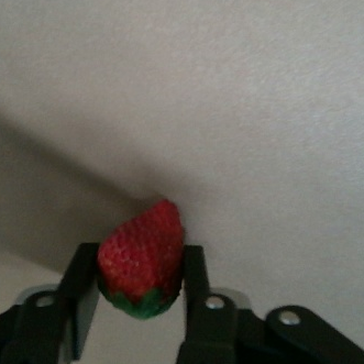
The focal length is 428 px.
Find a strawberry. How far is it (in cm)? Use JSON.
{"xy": [141, 258], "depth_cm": 13.4}
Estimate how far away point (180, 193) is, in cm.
15.3
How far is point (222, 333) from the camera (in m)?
0.102
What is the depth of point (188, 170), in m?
0.151
